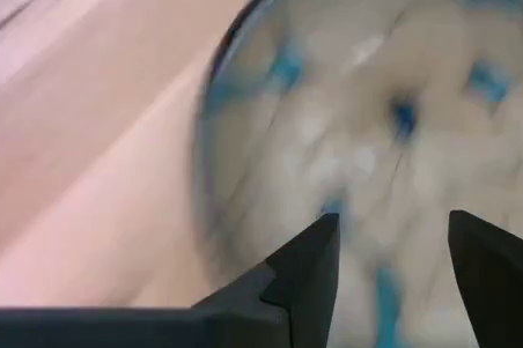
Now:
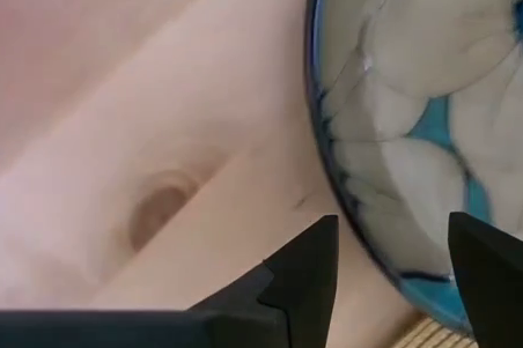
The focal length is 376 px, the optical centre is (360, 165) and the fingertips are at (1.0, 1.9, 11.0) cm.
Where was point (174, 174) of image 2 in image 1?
[105, 294]
